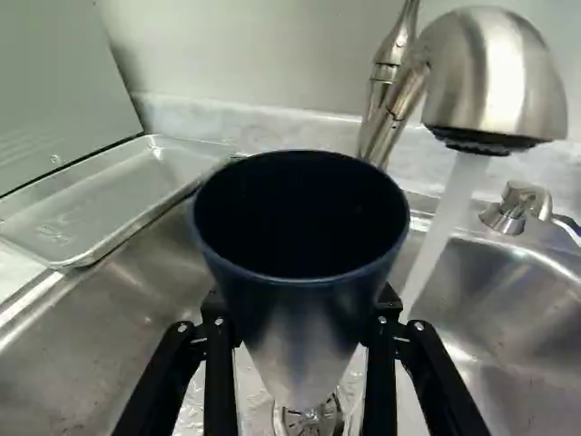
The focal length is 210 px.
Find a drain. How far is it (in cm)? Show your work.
Location: (310, 421)
Edge pixels: (273, 423), (343, 413)
Span in the image = √((343 − 273)² + (423 − 413)²) = 71 px
Physical span ≈ 9.8 cm
Depth = focal length × physical span / span in the image = 210 × 9.8 / 71 = 29.0 cm
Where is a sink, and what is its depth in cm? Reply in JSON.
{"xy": [535, 309], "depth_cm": 24.1}
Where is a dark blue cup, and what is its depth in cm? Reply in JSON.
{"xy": [298, 303], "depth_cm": 6.3}
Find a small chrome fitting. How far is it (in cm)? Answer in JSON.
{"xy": [512, 208], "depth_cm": 25.9}
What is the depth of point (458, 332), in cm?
33.0
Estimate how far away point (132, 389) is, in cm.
28.8
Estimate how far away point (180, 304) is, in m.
0.34
